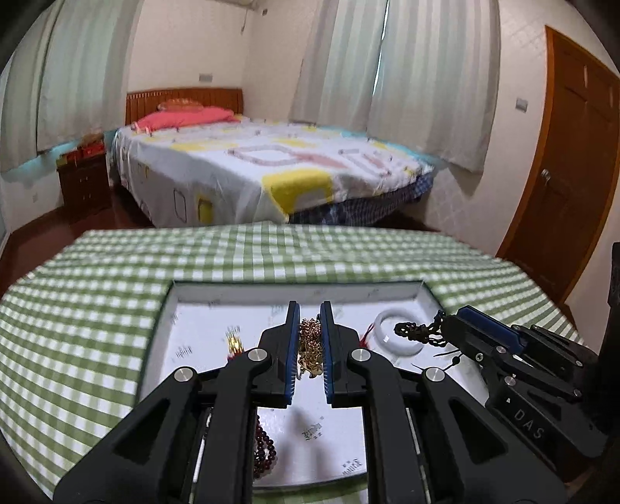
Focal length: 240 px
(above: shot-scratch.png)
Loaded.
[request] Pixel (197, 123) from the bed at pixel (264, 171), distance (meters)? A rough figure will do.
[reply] 1.56
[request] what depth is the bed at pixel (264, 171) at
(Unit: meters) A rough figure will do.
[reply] 0.52
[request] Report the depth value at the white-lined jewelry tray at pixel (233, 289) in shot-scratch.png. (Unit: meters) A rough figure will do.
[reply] 0.26
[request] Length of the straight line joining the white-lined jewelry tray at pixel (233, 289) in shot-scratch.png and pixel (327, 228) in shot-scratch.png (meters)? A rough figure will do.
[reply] 0.29
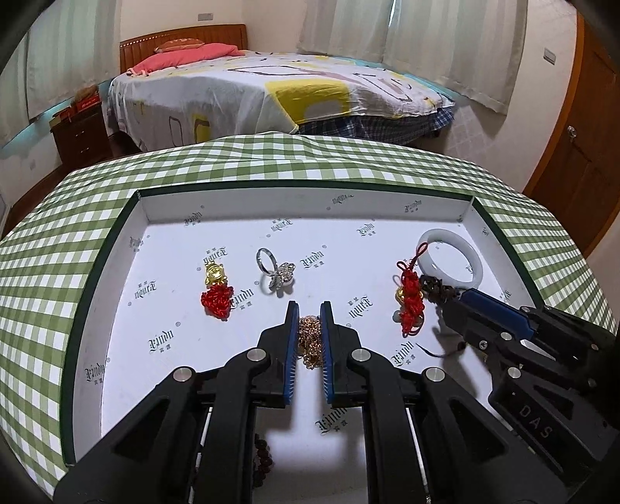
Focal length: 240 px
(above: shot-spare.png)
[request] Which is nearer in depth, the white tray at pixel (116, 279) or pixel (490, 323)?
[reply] pixel (490, 323)
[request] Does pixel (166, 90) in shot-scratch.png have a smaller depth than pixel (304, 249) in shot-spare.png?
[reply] No.
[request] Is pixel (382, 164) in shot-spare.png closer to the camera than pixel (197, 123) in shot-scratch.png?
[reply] Yes.
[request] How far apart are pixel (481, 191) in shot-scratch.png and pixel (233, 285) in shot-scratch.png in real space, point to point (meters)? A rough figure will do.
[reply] 1.69
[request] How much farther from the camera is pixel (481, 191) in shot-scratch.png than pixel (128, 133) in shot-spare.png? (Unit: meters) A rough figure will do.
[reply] 0.30
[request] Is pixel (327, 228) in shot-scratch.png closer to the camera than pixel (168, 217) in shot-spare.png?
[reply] No.
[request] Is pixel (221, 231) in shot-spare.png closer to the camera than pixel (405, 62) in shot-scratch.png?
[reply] Yes.
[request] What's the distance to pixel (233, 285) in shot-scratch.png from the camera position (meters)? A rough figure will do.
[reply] 0.26
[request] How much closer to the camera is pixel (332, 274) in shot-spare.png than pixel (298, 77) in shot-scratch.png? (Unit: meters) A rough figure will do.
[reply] 1.65
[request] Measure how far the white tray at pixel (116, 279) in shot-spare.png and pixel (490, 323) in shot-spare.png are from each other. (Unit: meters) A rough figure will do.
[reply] 0.24
